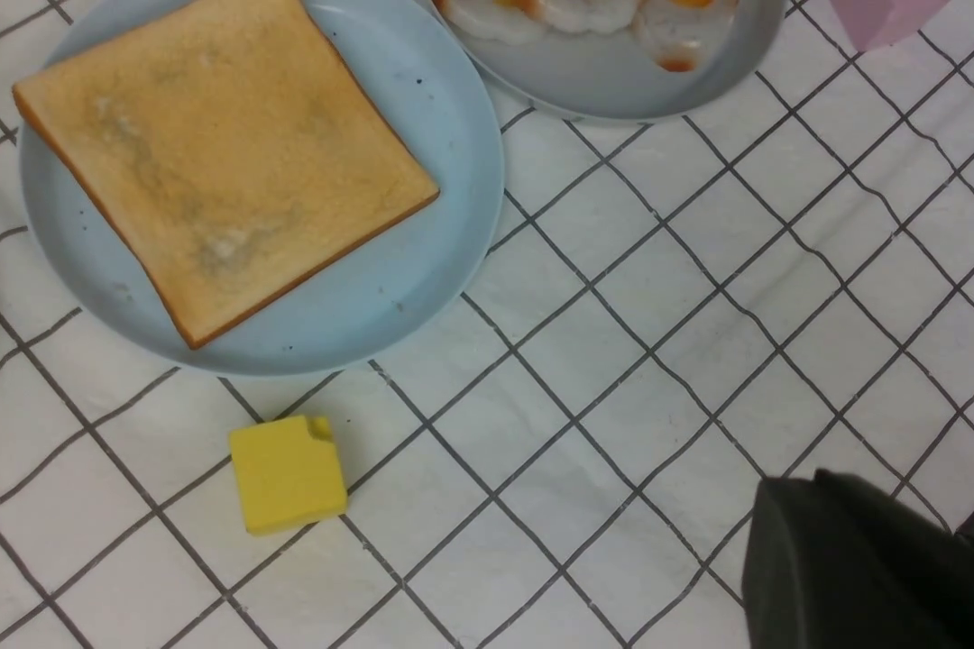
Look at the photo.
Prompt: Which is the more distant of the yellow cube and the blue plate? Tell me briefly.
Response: The blue plate, I'd say.

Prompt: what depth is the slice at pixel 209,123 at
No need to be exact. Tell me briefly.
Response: Depth: 13 inches.

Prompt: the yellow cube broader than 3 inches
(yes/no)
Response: No

